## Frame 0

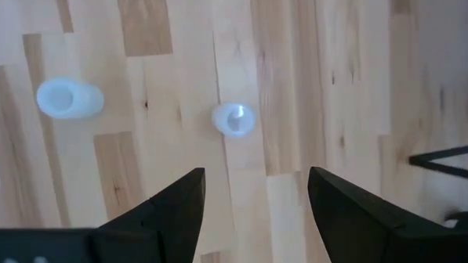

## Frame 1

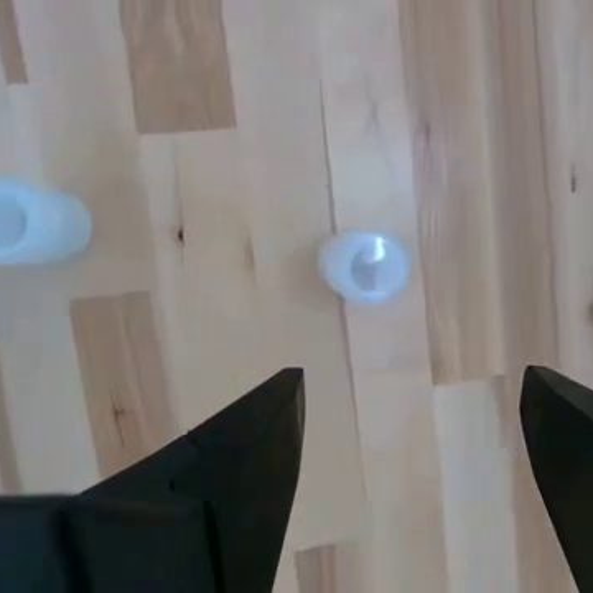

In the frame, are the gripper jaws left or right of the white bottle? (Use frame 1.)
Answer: right
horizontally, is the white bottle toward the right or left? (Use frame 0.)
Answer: left
